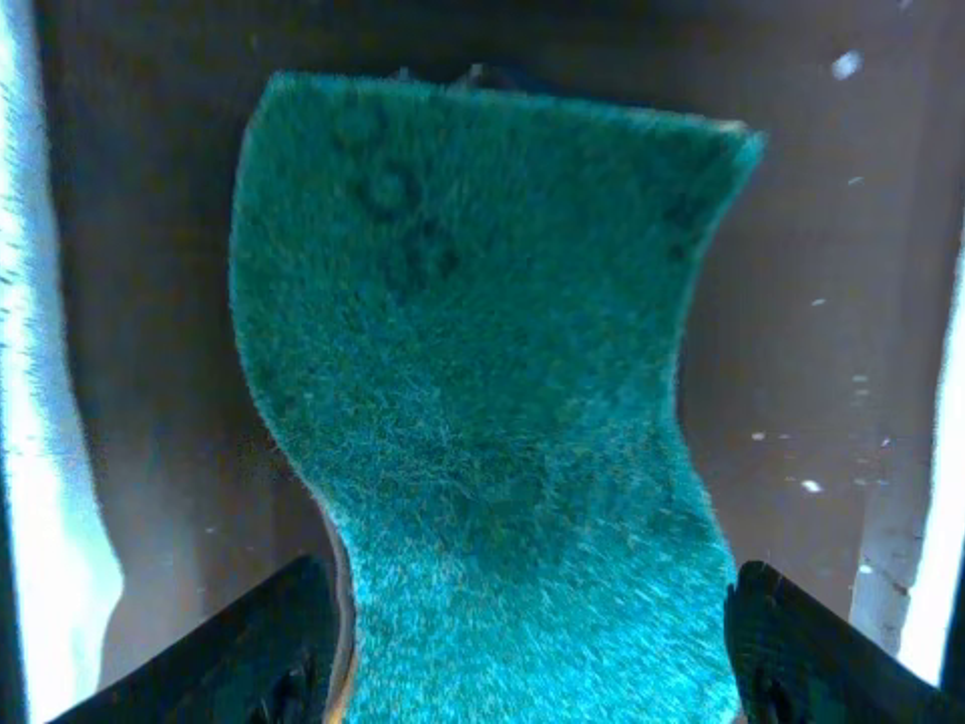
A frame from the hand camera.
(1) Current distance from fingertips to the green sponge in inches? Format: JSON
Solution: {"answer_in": 2.1}
